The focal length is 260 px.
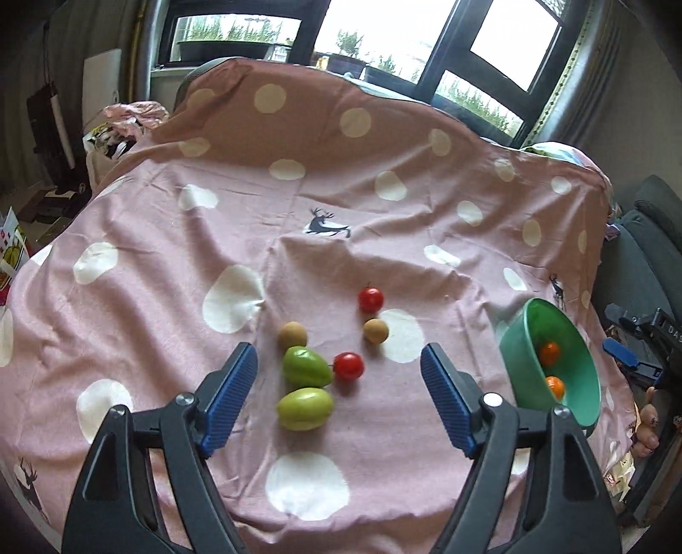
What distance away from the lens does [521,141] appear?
41.32 inches

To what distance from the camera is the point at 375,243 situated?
13.79 inches

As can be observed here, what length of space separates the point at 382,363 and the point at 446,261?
221 mm

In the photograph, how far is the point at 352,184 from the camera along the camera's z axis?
445mm

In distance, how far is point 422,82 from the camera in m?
0.894

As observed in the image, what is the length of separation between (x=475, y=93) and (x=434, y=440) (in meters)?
1.465

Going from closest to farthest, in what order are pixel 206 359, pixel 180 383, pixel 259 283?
pixel 180 383 < pixel 206 359 < pixel 259 283

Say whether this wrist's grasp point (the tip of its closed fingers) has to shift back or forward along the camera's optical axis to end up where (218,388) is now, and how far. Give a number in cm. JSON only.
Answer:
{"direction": "back", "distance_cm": 5.3}

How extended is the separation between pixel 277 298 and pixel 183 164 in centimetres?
33.2

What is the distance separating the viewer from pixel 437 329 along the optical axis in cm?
30.5

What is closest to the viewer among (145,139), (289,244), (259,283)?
(259,283)

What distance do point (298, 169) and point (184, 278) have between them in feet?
1.016

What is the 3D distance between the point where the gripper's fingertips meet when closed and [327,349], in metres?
0.127

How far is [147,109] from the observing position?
0.386m

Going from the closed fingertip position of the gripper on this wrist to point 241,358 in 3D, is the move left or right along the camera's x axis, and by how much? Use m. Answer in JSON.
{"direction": "left", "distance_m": 0.042}

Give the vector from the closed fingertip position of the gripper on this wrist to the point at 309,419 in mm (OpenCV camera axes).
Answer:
(-24, 69, 42)

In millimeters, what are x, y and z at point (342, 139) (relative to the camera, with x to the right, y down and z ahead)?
(1, -286, 482)

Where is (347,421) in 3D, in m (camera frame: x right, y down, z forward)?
(0.005, 0.125, 0.206)

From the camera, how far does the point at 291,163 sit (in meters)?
0.461

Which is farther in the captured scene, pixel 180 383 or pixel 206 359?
pixel 206 359

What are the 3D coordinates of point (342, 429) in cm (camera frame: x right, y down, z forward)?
(0.0, 13.0, 19.9)

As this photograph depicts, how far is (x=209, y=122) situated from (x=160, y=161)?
13.8cm

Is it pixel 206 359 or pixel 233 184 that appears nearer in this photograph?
pixel 206 359

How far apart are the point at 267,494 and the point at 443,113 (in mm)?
732

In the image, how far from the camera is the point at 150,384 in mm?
163

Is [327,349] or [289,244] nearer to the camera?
[327,349]

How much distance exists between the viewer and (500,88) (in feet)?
2.818
